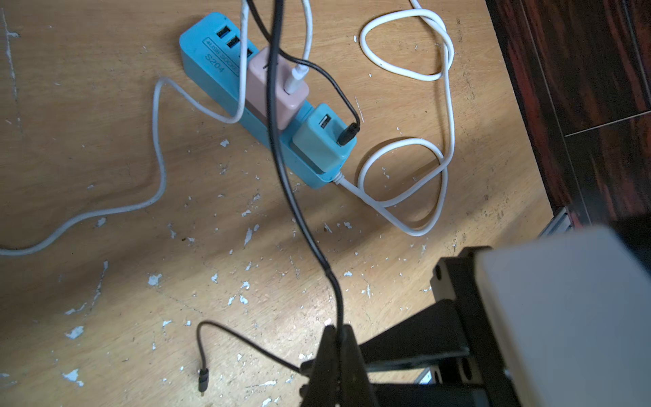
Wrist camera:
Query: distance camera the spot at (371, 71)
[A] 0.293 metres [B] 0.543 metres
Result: A
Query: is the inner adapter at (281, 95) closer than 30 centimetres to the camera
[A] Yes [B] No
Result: A
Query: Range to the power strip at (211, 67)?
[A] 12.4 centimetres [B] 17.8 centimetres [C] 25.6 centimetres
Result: B
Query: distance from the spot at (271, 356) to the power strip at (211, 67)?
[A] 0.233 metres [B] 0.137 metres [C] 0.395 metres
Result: A
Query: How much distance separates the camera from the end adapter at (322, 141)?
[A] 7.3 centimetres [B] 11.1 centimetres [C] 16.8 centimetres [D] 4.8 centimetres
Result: C
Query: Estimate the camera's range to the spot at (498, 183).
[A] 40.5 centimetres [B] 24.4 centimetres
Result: A
